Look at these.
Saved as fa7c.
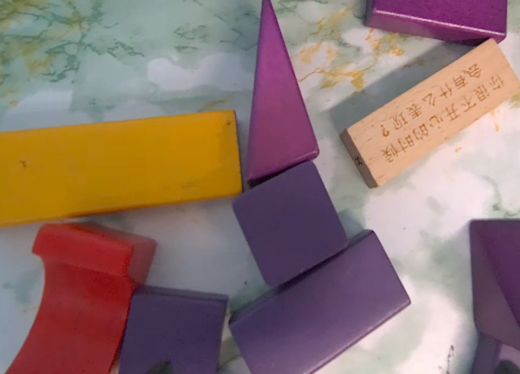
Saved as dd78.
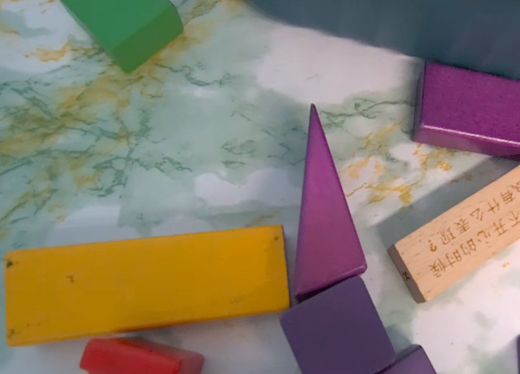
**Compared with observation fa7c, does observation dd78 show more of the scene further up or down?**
Up

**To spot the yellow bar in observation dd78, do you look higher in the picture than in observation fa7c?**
No

